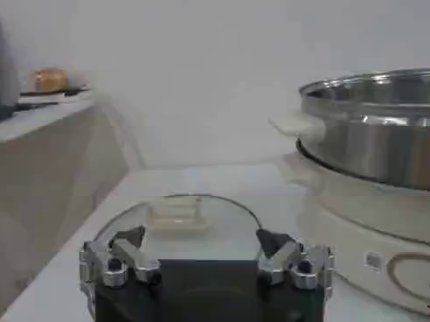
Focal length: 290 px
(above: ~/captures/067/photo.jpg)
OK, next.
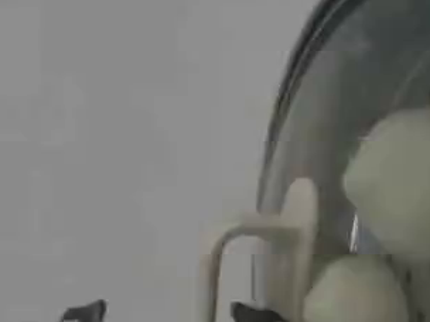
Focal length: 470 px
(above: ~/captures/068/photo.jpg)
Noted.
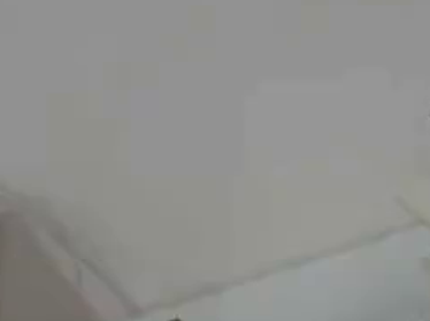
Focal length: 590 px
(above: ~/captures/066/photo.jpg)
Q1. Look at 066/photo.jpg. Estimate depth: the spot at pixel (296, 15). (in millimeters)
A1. About 655 mm from the camera.

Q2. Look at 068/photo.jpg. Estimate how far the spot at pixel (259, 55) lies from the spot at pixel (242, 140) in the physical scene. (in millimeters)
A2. Roughly 105 mm.

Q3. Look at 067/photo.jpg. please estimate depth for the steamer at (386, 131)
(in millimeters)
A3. The steamer at (386, 131) sits about 269 mm away.

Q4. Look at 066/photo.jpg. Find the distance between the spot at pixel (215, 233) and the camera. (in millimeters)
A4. 725 mm, roughly.

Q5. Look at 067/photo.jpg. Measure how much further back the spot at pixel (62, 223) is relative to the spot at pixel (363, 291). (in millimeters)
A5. About 518 mm further away.

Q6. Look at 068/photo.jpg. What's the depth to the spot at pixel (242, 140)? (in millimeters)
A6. It's roughly 567 mm from the lens.

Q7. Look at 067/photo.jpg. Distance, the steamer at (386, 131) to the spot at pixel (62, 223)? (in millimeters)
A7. That's roughly 898 mm.

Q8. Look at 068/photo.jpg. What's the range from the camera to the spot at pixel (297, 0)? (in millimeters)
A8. Roughly 601 mm.

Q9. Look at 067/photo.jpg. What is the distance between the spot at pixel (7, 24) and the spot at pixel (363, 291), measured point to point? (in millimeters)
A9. Roughly 945 mm.

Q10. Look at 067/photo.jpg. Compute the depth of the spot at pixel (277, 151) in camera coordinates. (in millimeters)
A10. It's about 742 mm away.

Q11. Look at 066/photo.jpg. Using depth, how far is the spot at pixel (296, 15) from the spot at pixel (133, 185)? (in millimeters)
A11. ~277 mm

